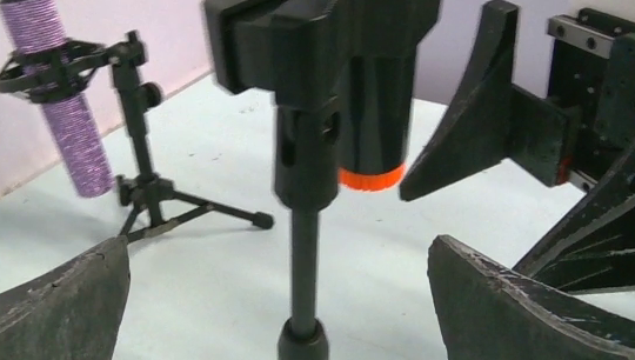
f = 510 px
the surface at (168, 37) z distance from camera (centimeters)	76.8
the surface at (181, 327) camera depth (centimeters)	40.9
the surface at (569, 270) vs the surface at (54, 137) closest	surface at (569, 270)
